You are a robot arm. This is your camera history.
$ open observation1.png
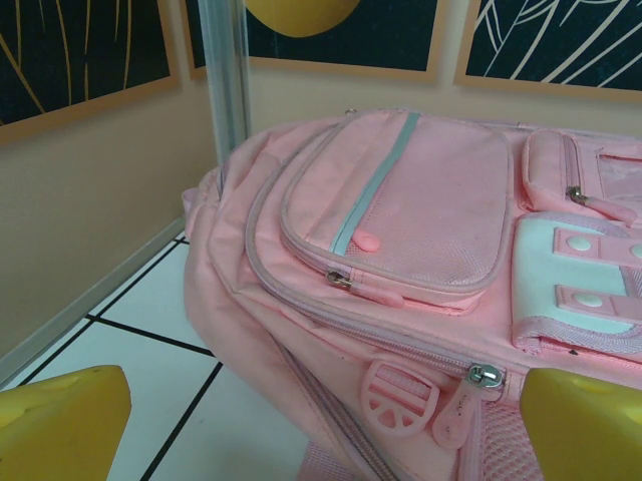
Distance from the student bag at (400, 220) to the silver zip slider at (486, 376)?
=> 110 mm.
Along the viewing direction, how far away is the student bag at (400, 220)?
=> 257 mm.
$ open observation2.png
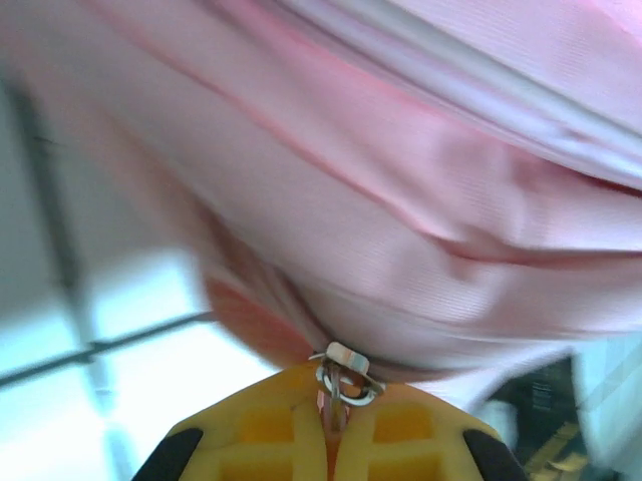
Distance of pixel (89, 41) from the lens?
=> 96 mm.
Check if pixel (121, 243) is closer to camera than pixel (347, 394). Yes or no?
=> No.
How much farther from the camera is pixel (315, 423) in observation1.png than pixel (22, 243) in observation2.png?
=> 111 mm.
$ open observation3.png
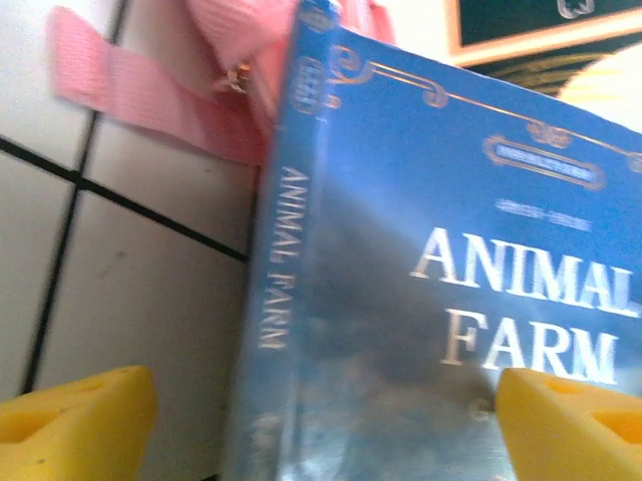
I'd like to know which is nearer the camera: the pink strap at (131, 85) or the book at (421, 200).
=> The book.
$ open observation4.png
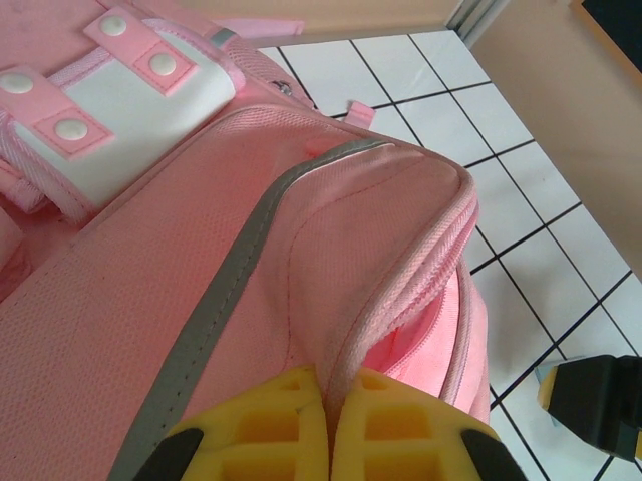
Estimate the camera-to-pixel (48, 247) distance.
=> 175 mm.
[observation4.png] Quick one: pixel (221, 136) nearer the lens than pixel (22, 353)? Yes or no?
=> No.
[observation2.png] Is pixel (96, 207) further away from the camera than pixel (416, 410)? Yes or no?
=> Yes.
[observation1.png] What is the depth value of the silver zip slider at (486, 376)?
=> 181 mm.
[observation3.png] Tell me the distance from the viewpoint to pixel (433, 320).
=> 97 mm.
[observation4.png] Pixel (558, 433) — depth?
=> 343 mm.
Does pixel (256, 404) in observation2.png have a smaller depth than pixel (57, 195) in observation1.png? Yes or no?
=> Yes.
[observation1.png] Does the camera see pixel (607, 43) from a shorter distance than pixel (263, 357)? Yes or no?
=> No.
